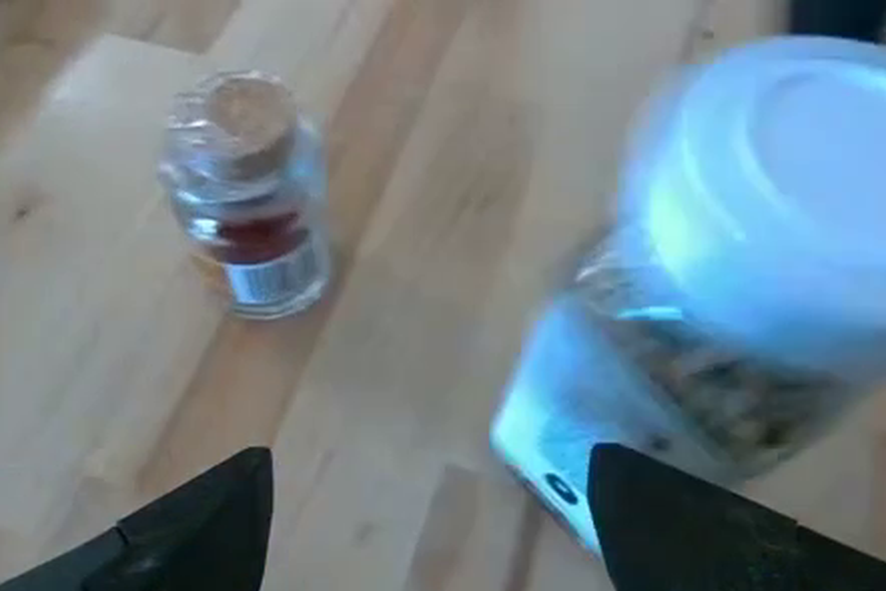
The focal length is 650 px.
How far must the jaws travel forward to reach the level of the spice jar at 243,163 (centimetres)? Roughly is fine. Tell me briefly.
Approximately 5 cm.
What lateral correction lines the TCP up with the spice jar at 243,163 (centimetres)? Roughly is fine. Tell me briefly.
4 cm left, approximately.
quick check: the white round lid left or right of the tool tip
Tell me briefly.
Hmm, right.
